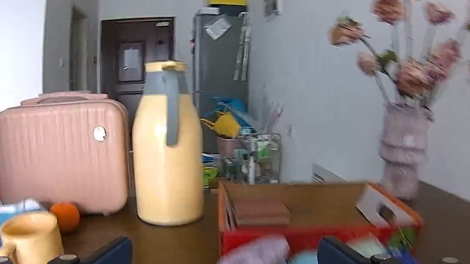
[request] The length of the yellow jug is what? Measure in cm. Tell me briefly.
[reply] The maximum extent of the yellow jug is roughly 31.0cm.
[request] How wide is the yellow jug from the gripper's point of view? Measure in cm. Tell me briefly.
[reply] Width-wise, the yellow jug comes in at 13.3cm.
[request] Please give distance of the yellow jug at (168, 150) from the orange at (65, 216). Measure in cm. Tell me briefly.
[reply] From the yellow jug to the orange it is 23.1cm.
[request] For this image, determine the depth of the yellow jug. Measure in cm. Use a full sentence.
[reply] The distance between the lens and the yellow jug is 55.7cm.
